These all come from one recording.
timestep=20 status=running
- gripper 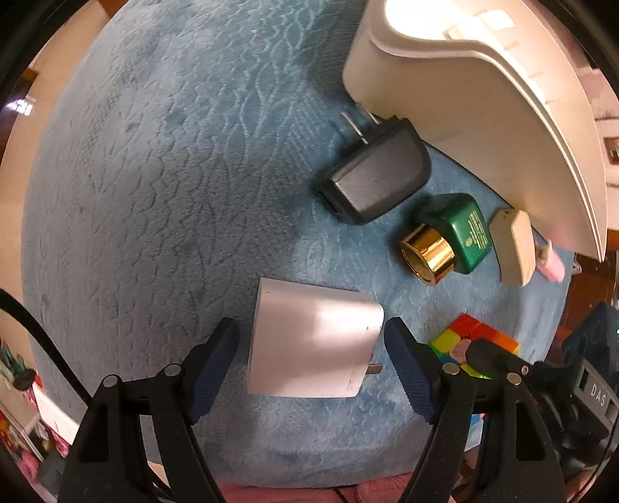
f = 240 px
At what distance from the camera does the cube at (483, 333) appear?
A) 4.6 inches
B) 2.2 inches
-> A)
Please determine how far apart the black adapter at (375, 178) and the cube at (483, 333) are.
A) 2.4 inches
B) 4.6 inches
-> B)
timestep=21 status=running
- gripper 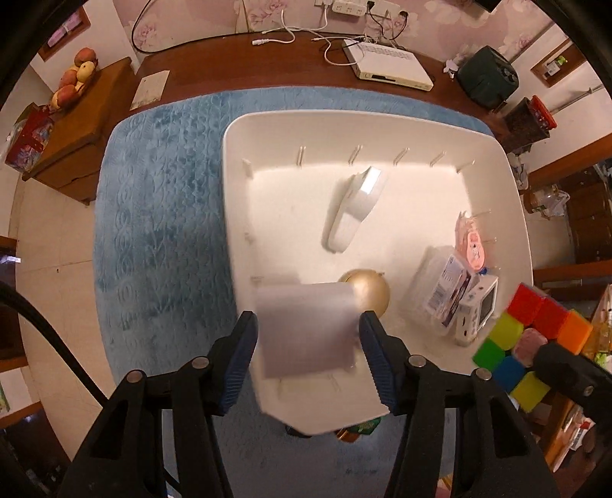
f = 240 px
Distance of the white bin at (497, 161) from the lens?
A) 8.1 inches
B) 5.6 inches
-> A)
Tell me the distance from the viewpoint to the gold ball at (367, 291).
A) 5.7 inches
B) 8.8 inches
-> B)
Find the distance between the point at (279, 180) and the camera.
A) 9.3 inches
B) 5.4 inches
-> A)
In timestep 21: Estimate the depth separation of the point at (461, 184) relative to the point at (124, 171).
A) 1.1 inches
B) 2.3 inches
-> B)
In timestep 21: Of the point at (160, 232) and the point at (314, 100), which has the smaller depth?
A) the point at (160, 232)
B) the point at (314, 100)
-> A)
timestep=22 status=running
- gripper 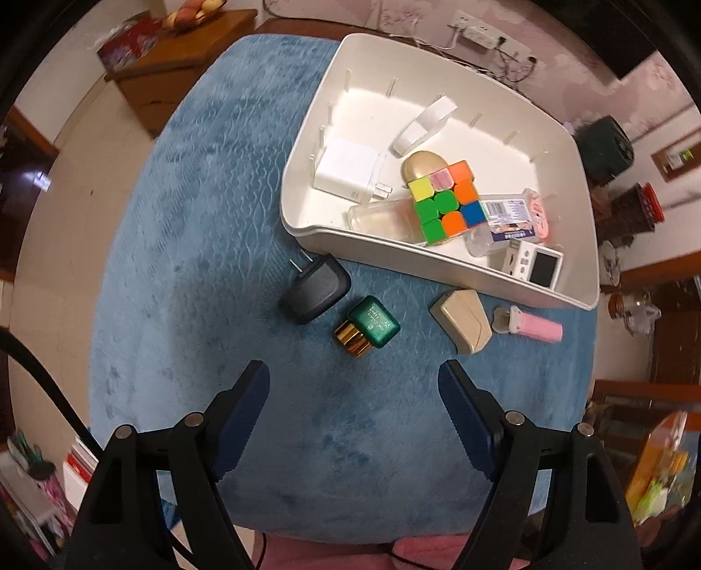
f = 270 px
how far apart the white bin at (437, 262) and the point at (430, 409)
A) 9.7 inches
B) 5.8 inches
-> B)
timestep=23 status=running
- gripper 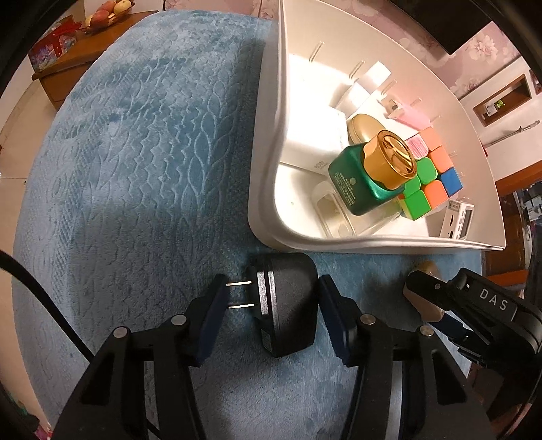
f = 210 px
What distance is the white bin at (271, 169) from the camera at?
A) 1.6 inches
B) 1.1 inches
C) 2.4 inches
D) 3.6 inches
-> C)
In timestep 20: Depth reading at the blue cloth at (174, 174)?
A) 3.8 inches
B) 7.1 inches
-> A)
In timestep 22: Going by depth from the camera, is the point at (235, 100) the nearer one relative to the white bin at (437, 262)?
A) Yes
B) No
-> B)
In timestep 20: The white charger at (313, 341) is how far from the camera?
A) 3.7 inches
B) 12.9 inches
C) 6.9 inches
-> A)
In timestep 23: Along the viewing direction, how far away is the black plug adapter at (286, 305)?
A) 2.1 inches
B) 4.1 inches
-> B)
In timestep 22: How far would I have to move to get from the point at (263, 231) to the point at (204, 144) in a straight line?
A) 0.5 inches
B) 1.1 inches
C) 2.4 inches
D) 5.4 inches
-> D)
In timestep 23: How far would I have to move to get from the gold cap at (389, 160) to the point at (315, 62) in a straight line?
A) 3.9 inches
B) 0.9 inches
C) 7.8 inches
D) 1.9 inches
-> C)
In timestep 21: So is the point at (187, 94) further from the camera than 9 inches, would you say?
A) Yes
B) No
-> A)
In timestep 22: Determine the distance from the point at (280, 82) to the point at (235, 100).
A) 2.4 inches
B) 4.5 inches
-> A)
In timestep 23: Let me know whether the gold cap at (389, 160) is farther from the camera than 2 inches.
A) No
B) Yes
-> B)
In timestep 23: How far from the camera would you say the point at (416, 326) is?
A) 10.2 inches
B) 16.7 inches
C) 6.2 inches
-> C)
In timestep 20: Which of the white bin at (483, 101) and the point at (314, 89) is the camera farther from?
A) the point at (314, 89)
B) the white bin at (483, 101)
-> A)
